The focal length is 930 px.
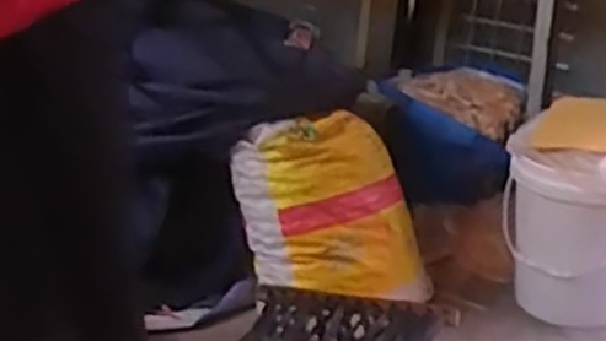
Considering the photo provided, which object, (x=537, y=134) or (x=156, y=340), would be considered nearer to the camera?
(x=537, y=134)

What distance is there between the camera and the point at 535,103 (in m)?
2.139

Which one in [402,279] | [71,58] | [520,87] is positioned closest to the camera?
[71,58]

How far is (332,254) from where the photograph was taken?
1.885 m

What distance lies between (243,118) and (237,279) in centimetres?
40.5

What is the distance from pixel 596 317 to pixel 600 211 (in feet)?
0.776

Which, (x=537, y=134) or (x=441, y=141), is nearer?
(x=537, y=134)

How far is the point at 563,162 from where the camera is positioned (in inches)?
69.39

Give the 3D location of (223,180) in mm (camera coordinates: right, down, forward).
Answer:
(-177, 24, 2066)

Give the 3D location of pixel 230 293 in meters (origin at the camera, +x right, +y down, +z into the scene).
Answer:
(-0.171, 0.292, 2.193)

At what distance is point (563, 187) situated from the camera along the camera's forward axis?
176.8 cm

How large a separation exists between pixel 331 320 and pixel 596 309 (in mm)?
696

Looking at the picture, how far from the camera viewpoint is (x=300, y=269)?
189.2 centimetres

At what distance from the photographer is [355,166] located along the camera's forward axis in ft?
6.075

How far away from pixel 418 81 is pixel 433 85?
0.053 metres

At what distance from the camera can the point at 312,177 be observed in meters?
1.813

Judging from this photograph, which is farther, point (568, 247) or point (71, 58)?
point (568, 247)

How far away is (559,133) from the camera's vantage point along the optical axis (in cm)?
181.7

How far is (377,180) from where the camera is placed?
1.834m

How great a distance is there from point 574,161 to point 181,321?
3.105ft

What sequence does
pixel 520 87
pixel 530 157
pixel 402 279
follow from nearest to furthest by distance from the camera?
1. pixel 530 157
2. pixel 402 279
3. pixel 520 87

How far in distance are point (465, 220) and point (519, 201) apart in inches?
13.39

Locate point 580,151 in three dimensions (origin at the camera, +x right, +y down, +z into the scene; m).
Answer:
(0.528, -0.036, 1.755)
